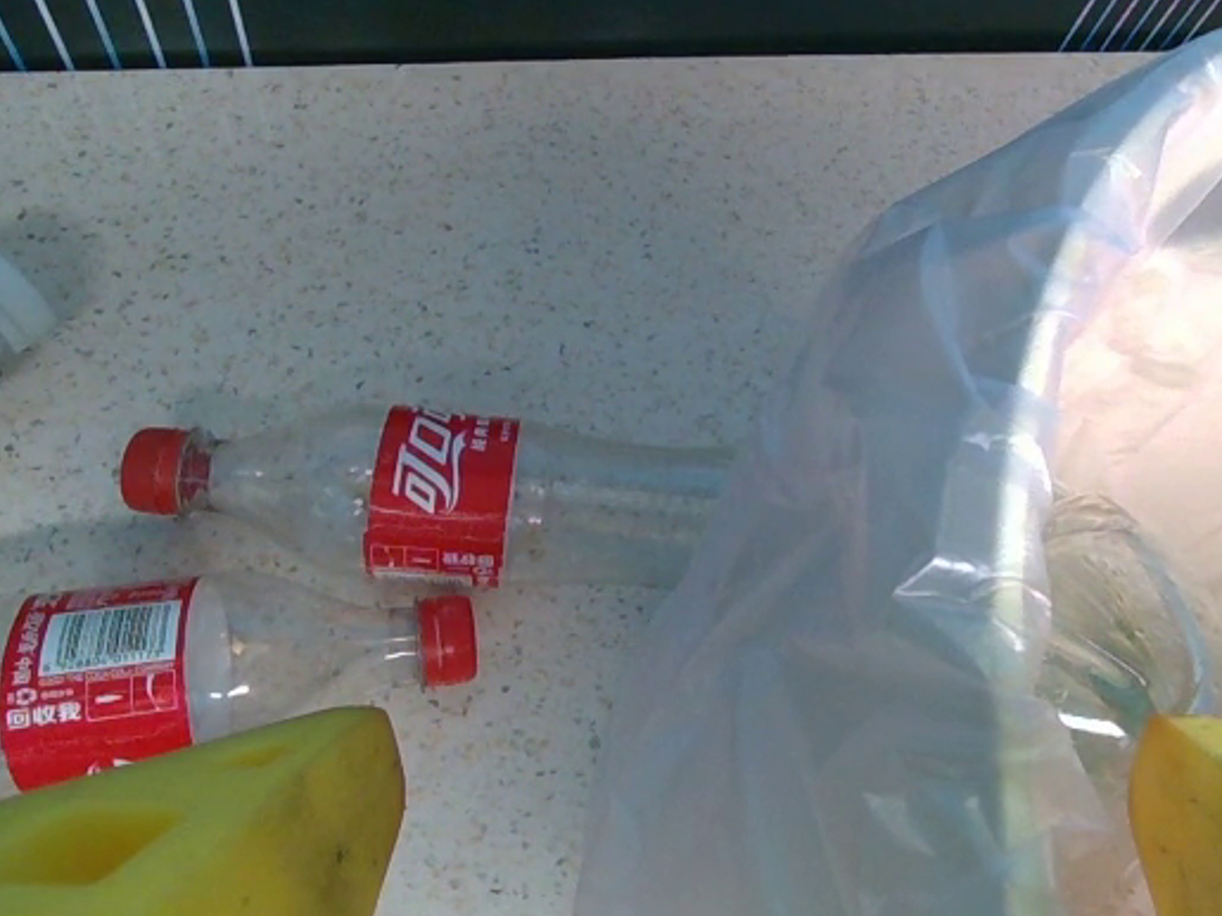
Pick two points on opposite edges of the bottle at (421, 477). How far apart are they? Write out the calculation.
True size ~ 5.7 cm
Edges: (410, 576), (430, 411)
Size in pixels = sqrt((430 - 410)**2 + (576 - 411)**2) = 166 px
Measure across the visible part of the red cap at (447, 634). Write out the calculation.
True size ~ 2.9 cm
Edges: (444, 596), (452, 683)
Size in pixels = sqrt((452 - 444)**2 + (683 - 596)**2) = 87 px
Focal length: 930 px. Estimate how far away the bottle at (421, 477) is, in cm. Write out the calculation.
Distance = focal length * true size / size in pixels = 930 * 5.7 / 166 = 31.9 cm
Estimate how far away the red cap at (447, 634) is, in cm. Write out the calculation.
Distance = focal length * true size / size in pixels = 930 * 2.9 / 87 = 31.0 cm
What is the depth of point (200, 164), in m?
0.41
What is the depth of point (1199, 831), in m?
0.08
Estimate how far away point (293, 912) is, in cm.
7.4
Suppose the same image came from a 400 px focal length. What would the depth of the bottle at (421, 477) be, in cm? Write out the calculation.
Distance = focal length * true size / size in pixels = 400 * 5.7 / 166 = 13.7 cm
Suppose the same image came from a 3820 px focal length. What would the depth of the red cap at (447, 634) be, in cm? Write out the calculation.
Distance = focal length * true size / size in pixels = 3820 * 2.9 / 87 = 127.3 cm
